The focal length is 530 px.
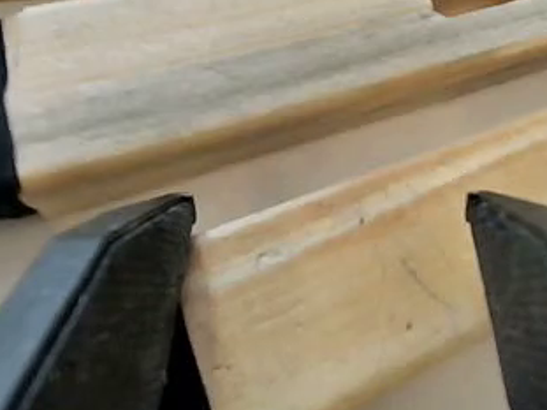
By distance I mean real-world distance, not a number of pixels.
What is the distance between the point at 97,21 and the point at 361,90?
0.185 feet

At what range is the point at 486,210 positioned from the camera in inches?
3.27

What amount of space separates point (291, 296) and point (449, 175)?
0.139 feet

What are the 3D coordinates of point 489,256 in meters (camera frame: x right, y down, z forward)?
(0.035, 0.008, 0.083)

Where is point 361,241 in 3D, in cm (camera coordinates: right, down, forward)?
(1.7, 0.7, 10.4)

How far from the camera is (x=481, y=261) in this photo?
0.280 feet

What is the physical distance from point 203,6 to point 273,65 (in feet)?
0.069

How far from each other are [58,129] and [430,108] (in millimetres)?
89

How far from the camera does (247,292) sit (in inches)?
3.92

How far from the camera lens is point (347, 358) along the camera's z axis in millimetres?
96

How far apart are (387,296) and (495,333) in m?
0.023

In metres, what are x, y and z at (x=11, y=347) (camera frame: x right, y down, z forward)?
(-0.028, 0.015, 0.064)

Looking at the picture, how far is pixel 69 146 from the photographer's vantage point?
0.345ft

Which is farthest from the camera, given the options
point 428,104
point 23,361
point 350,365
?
point 428,104

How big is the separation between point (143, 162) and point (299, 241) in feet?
0.112

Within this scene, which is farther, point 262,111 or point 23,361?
point 262,111

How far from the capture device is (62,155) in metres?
0.104

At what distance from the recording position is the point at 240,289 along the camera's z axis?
100mm

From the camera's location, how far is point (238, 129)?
0.110 meters

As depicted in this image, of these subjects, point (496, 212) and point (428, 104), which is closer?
point (496, 212)

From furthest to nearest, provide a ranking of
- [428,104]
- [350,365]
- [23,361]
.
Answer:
[428,104], [350,365], [23,361]

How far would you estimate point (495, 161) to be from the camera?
111 millimetres
